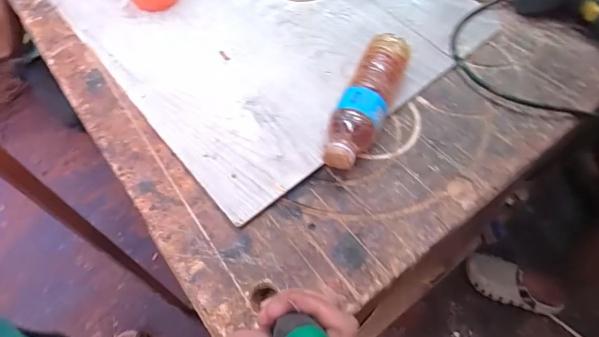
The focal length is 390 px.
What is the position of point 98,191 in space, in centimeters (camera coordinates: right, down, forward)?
(-71.5, 8.2, 138.9)

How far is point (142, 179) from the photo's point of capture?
1.514 feet

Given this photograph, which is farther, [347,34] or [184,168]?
[347,34]

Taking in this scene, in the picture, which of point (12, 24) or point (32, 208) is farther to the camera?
point (32, 208)

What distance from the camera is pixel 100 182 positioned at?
1428 mm

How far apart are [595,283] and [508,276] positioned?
0.241 m

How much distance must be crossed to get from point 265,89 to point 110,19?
30.4 cm

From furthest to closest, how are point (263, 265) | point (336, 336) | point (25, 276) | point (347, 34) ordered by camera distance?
point (25, 276) → point (347, 34) → point (263, 265) → point (336, 336)

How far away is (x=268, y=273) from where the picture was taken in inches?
15.54

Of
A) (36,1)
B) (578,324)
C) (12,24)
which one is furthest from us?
(578,324)

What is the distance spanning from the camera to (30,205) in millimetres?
1468

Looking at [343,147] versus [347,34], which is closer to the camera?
[343,147]

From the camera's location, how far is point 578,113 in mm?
466

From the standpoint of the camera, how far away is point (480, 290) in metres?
1.129

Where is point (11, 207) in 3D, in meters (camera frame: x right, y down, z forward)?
(-1.088, 0.148, 1.477)

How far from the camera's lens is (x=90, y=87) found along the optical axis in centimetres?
54.3

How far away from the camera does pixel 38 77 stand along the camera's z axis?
1333mm

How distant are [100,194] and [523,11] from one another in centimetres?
134.5

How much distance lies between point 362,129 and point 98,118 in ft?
1.127

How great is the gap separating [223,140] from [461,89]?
308 mm

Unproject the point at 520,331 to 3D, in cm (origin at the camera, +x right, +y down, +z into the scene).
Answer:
(61.7, 45.3, 109.1)

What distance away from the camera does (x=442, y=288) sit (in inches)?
45.55

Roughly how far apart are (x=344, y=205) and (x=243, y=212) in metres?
0.111
